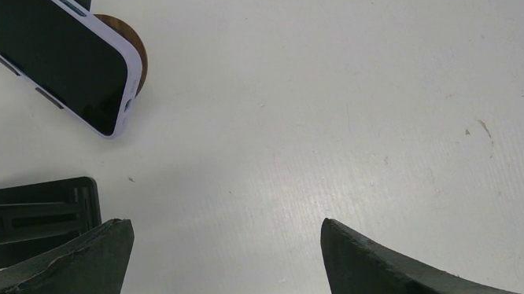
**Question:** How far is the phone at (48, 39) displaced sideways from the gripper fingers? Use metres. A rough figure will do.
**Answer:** 0.12 metres to the left

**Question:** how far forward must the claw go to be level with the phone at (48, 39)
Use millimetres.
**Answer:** Roughly 131 millimetres

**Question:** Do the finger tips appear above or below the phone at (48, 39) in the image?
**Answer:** Below

